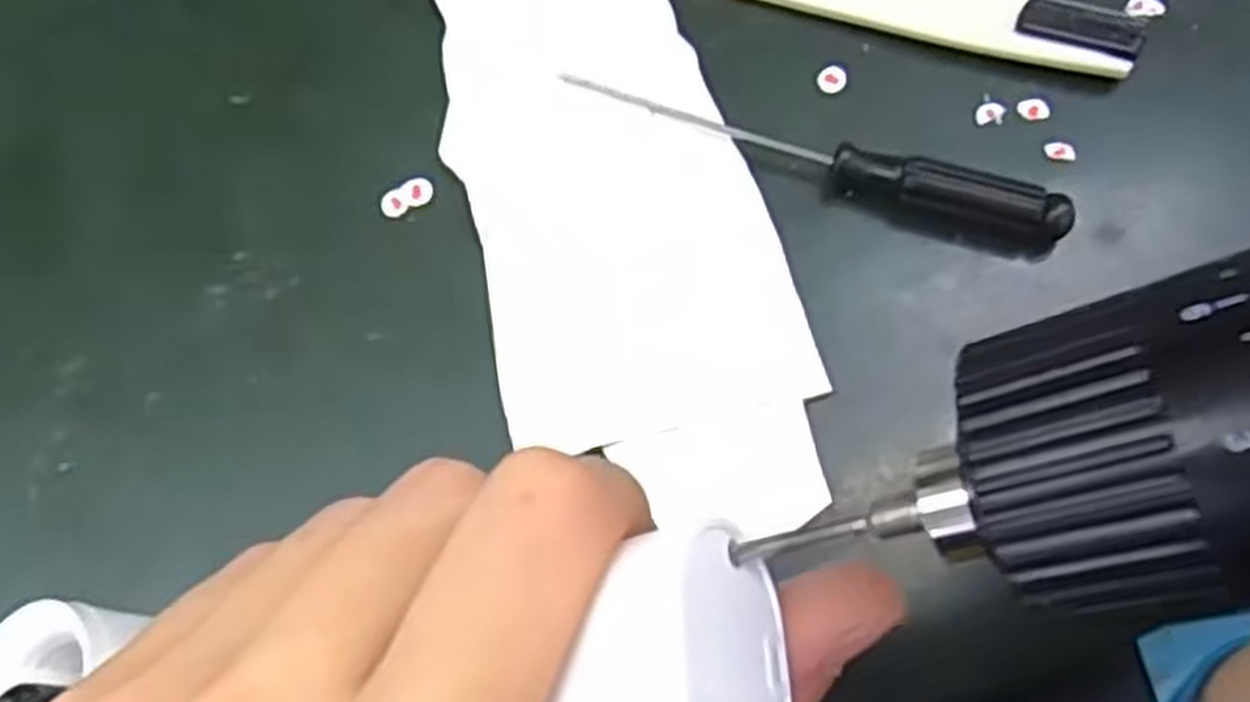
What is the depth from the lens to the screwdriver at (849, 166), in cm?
26.8
